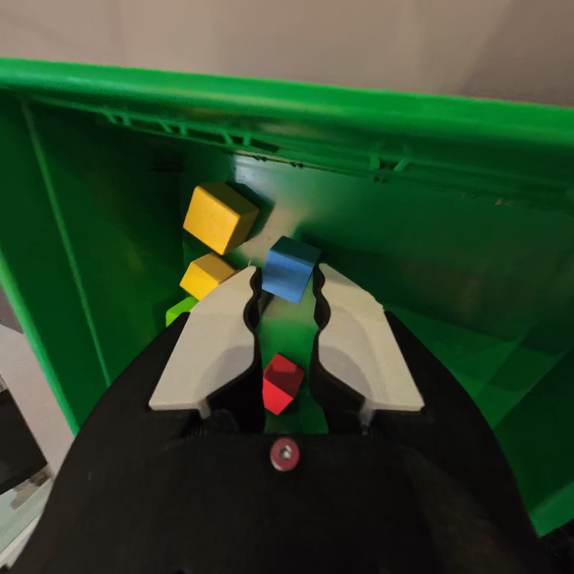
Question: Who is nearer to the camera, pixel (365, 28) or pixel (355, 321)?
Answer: Pixel (355, 321) is nearer the lens.

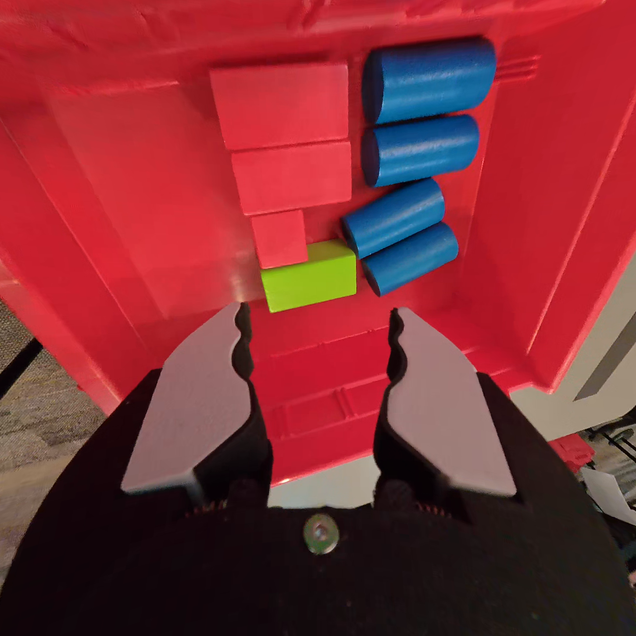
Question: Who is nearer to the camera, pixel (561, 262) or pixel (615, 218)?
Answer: Pixel (615, 218) is nearer the lens.

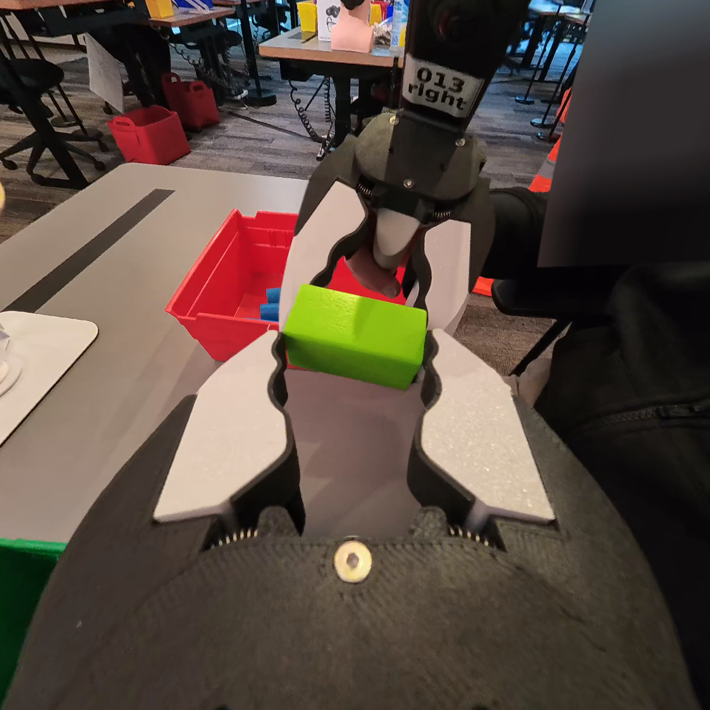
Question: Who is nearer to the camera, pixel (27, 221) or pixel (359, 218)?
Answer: Pixel (359, 218) is nearer the lens.

